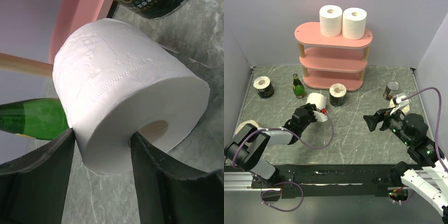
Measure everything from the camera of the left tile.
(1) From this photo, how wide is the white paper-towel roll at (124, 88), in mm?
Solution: 94 millimetres.
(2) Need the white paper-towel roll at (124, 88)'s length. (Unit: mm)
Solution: 142 millimetres.
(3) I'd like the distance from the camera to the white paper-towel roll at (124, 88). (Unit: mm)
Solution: 107 millimetres.
